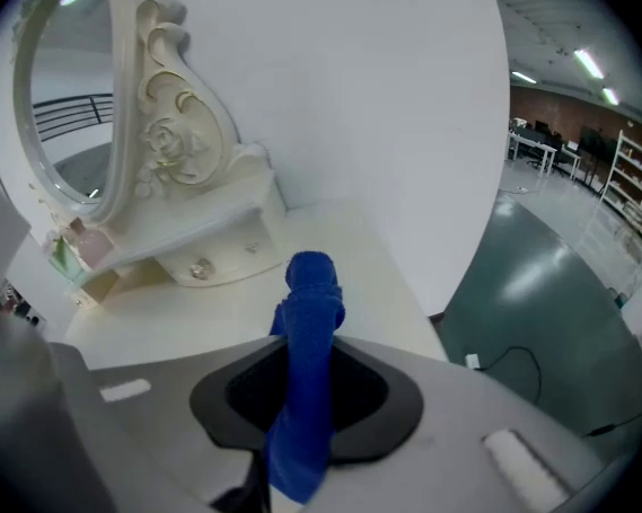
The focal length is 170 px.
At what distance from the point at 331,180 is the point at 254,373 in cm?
29.6

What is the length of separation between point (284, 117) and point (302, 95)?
0.145 feet

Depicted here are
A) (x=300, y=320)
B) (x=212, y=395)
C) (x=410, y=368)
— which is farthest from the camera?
(x=300, y=320)

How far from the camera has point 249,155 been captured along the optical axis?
0.684 feet

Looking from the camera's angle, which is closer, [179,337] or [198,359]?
[198,359]

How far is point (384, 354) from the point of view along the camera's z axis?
78 millimetres

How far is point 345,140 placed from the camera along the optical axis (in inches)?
9.51

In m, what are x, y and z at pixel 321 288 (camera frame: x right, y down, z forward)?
(0.000, 0.019, 0.101)

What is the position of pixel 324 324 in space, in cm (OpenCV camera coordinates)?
(0.2, 3.7, 9.1)

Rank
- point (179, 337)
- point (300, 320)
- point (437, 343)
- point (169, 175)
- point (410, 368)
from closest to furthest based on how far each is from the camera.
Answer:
point (410, 368), point (300, 320), point (437, 343), point (179, 337), point (169, 175)

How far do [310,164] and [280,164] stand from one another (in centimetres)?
5.2

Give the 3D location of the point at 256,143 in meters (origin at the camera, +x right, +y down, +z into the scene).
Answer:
(-0.101, -0.181, 0.231)

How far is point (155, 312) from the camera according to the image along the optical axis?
0.625 feet

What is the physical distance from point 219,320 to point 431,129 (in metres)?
0.434

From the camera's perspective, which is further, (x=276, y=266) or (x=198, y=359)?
(x=276, y=266)

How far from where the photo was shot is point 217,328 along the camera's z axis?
0.536 ft

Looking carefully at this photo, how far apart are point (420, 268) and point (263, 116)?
52.4 cm

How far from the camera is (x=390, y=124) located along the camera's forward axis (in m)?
0.229

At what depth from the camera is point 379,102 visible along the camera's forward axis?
0.205 meters

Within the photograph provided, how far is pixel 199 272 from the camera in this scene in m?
0.173

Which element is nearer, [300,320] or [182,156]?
[300,320]

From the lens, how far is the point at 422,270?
0.473 metres

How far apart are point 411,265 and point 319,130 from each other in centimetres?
40.5
